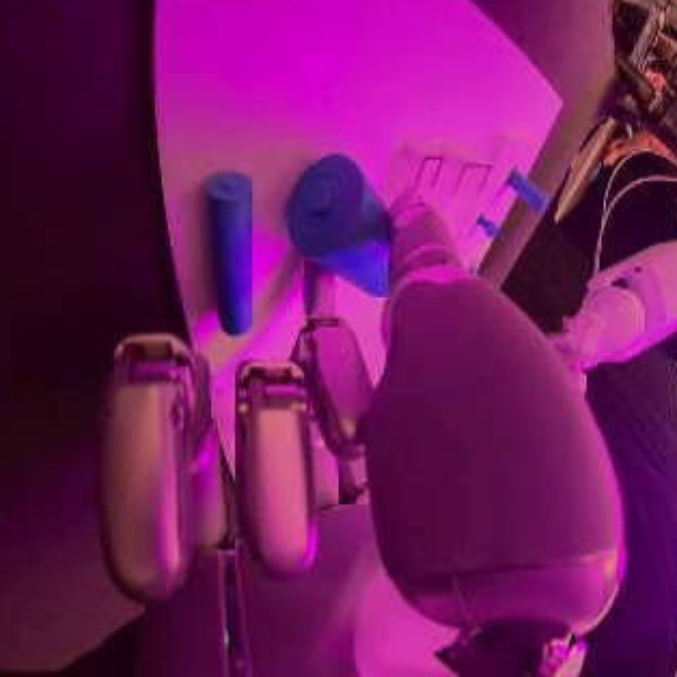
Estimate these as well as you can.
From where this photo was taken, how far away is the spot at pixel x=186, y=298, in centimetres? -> 10.5 cm.
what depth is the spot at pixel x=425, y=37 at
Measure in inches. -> 3.7 in.
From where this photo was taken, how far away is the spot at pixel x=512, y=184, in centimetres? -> 22.7 cm.
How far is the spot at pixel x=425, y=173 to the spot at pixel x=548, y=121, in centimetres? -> 24.4 cm.
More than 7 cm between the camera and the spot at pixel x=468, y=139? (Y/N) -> Y.
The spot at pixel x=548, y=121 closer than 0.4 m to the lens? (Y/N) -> Y.
